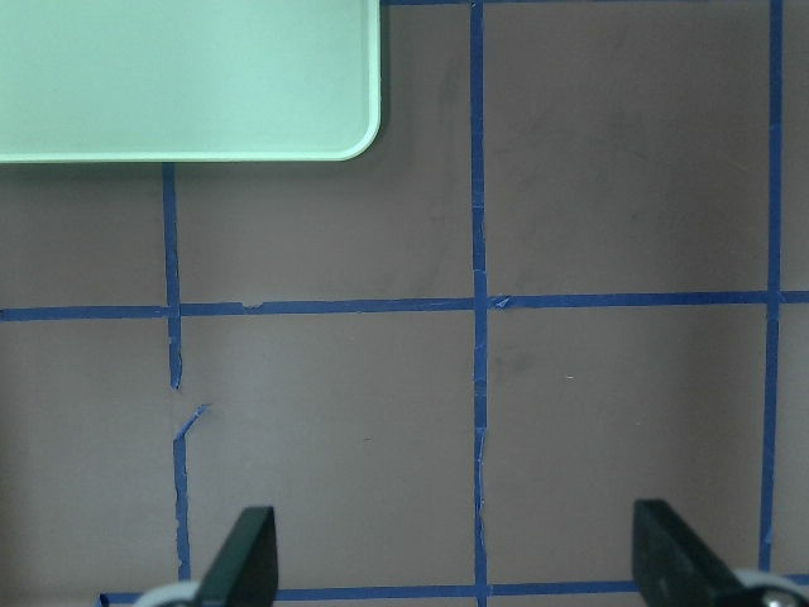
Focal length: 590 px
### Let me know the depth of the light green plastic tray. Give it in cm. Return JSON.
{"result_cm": 44.7}

